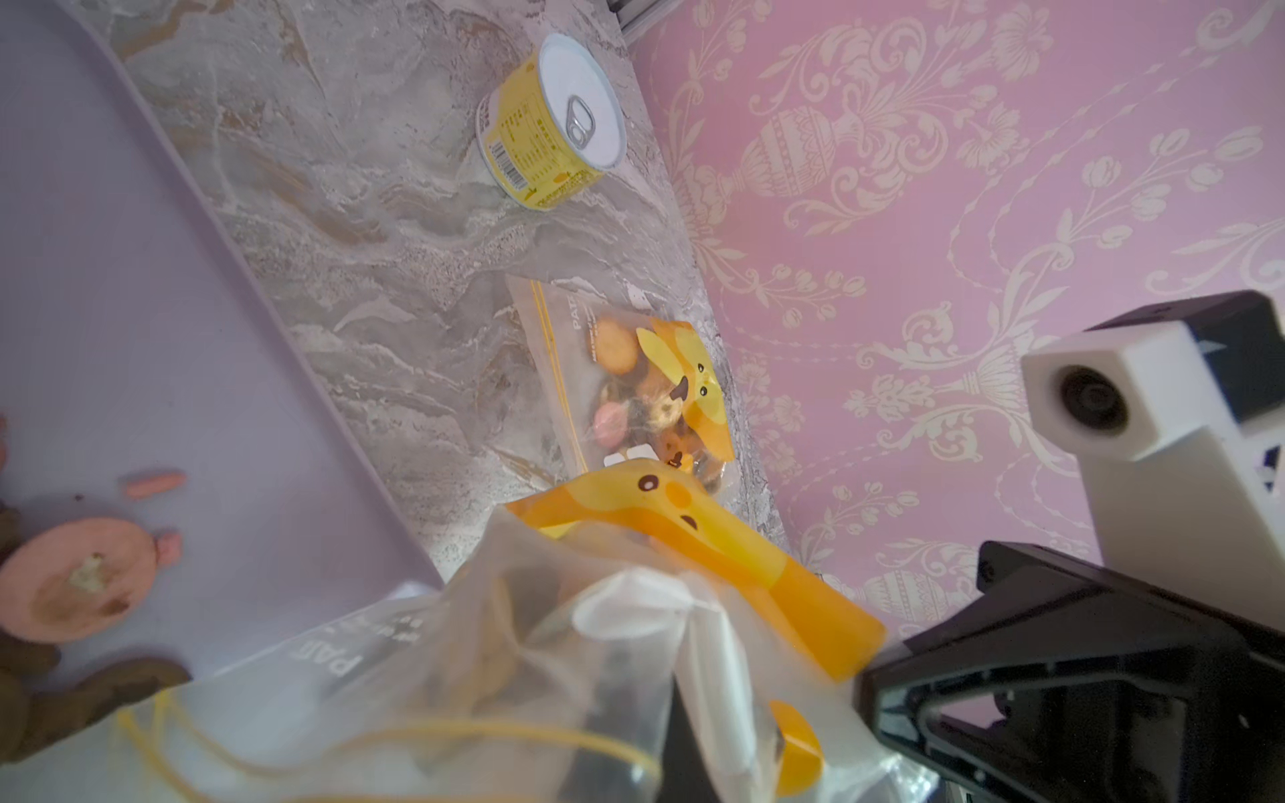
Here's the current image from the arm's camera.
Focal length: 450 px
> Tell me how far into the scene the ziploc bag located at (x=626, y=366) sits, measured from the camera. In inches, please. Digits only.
12.9
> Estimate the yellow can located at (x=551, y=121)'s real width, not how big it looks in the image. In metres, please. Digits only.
0.094
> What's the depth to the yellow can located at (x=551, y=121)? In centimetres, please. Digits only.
25.2
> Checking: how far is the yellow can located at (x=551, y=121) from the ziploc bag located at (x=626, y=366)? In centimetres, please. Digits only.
15.1
